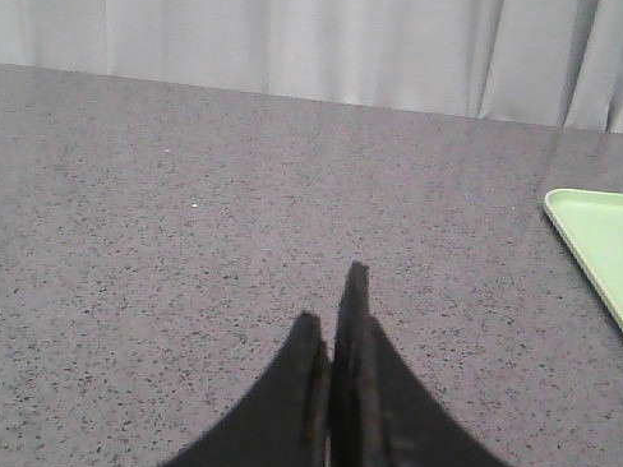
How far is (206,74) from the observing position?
747 millimetres

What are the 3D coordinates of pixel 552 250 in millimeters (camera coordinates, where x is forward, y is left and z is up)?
(508, -198, -14)

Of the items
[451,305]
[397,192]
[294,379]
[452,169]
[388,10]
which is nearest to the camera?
[294,379]

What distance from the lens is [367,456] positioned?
3.11 inches

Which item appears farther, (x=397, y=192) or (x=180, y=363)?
(x=397, y=192)

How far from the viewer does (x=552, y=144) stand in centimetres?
71.7

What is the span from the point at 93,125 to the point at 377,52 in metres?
0.33

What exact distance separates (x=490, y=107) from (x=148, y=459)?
0.60 meters

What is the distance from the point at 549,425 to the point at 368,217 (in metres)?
0.23

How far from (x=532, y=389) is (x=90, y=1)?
0.61 meters

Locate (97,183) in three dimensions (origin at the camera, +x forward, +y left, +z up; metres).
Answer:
(0.528, 0.176, 0.042)

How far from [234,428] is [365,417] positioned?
0.058 feet

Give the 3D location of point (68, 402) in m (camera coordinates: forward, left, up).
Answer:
(0.331, 0.124, -0.086)

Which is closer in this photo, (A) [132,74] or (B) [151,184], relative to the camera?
(B) [151,184]

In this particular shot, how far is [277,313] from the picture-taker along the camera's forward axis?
40.8 cm

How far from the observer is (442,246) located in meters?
0.50

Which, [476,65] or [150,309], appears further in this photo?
[476,65]

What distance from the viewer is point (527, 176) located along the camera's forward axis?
632 millimetres

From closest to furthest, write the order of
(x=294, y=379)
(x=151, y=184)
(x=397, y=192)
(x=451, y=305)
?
1. (x=294, y=379)
2. (x=451, y=305)
3. (x=151, y=184)
4. (x=397, y=192)

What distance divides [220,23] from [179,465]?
704 mm

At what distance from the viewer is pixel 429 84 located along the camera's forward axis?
0.75 m

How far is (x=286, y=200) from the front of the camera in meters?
0.54

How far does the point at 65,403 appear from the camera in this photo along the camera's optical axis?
0.33 meters
